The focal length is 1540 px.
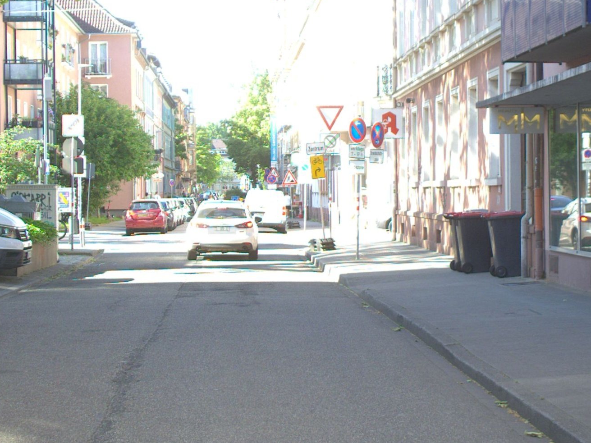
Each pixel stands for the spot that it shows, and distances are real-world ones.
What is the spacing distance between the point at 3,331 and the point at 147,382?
5.81 m

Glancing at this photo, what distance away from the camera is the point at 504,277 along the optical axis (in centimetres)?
2550

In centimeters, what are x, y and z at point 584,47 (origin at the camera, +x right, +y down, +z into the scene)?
(355, -213, 1905)

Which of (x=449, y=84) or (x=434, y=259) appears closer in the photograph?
(x=434, y=259)

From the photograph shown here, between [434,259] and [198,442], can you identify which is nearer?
[198,442]

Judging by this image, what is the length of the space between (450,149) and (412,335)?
761 inches

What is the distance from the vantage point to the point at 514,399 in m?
11.5

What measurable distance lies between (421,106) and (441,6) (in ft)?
13.9

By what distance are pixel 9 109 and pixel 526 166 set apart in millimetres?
44007

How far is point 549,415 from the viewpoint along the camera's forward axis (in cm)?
1040

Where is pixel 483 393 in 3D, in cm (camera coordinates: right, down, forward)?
(149, 136, 1232)

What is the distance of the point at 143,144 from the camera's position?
77.4m

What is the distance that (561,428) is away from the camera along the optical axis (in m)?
9.83

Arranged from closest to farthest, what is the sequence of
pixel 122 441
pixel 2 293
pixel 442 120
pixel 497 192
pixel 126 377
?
1. pixel 122 441
2. pixel 126 377
3. pixel 2 293
4. pixel 497 192
5. pixel 442 120

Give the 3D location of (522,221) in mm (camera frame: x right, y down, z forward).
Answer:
(3665, 7, 25091)

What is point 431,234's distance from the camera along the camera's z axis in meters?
40.1

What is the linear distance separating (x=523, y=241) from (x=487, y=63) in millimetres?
6679

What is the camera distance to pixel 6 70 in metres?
67.5

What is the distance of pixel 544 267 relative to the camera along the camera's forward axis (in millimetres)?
24526

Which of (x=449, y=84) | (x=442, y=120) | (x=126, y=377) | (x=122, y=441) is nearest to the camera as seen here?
(x=122, y=441)

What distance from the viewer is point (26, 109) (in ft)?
233

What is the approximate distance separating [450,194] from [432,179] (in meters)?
3.49
